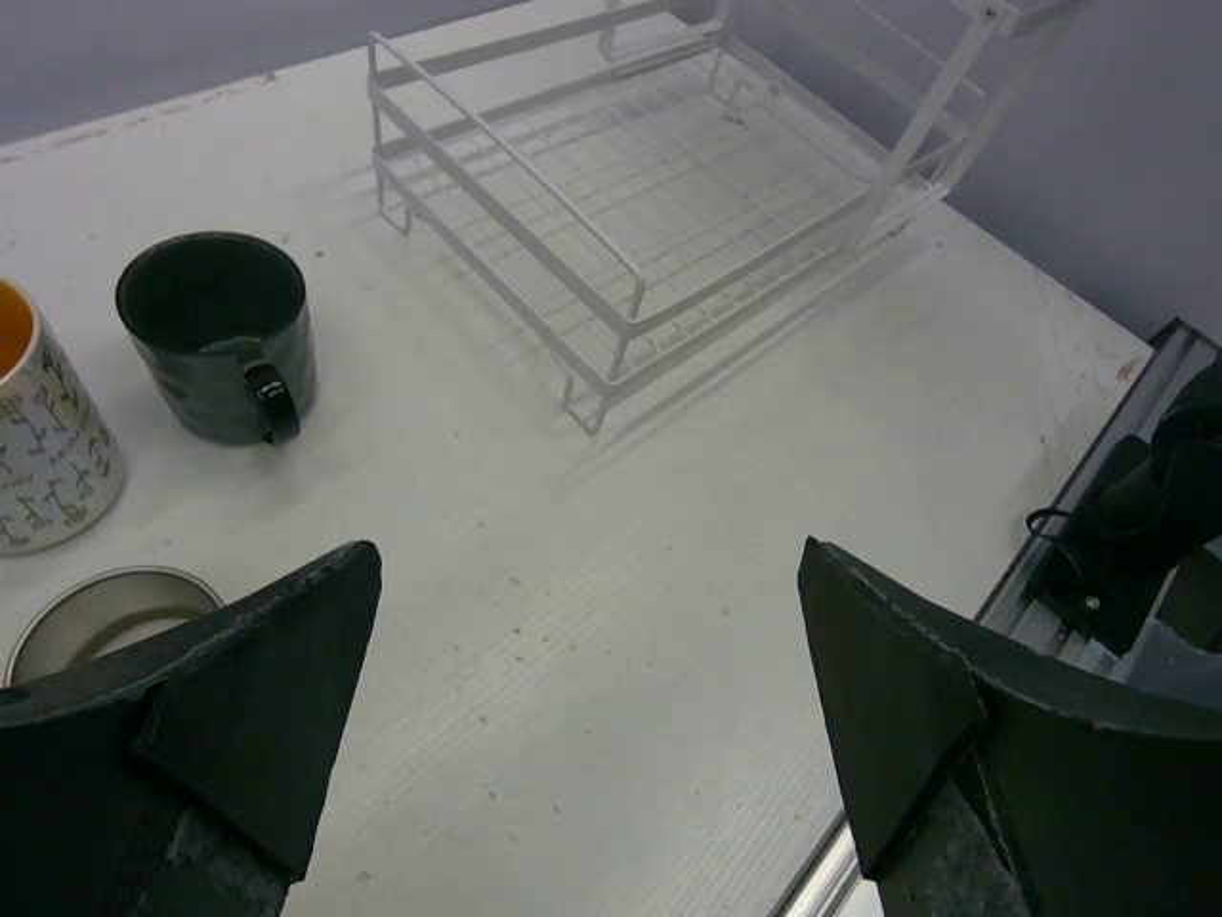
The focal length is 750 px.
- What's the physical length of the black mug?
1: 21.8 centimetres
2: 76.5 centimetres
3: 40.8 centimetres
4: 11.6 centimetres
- 4
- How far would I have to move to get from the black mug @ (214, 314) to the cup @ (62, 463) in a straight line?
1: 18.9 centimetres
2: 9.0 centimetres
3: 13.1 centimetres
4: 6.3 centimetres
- 3
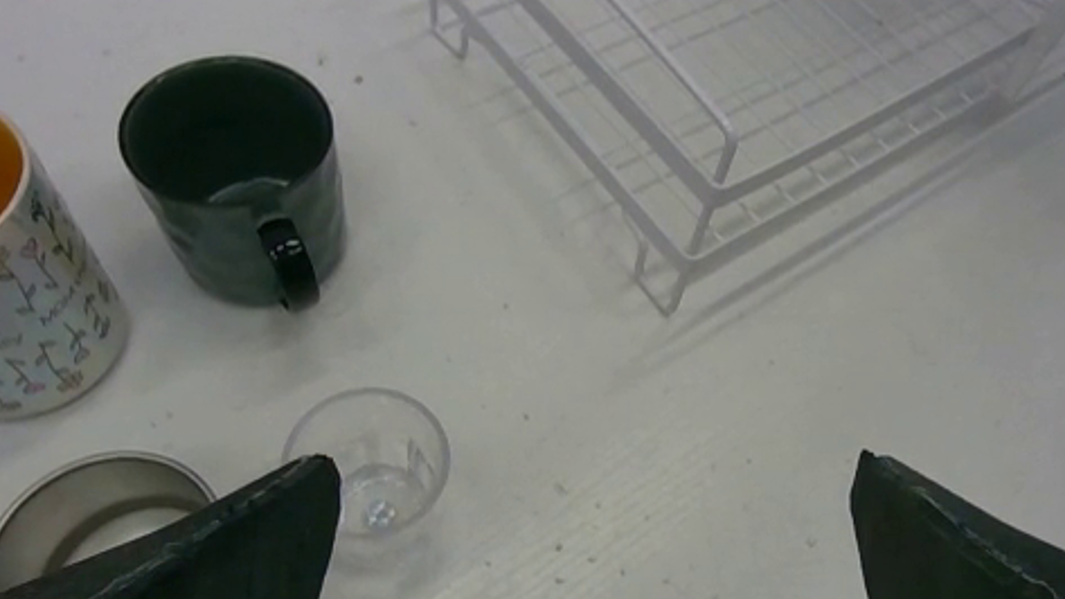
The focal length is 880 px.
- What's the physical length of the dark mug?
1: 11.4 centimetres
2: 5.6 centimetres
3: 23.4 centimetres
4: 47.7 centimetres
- 1
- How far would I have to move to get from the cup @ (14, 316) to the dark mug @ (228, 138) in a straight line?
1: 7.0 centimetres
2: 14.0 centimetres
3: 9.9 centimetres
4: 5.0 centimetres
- 2
